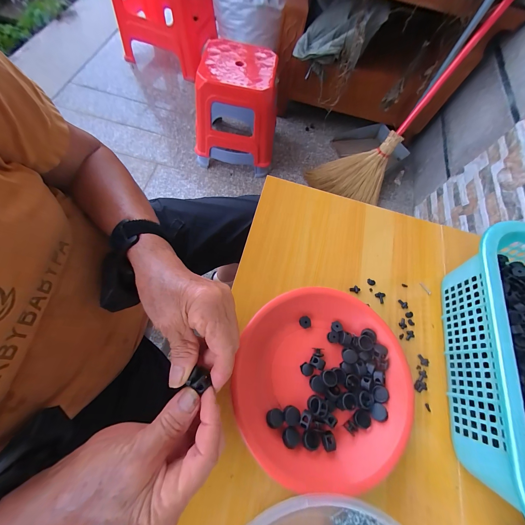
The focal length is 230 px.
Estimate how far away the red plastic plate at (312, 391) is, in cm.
25.8
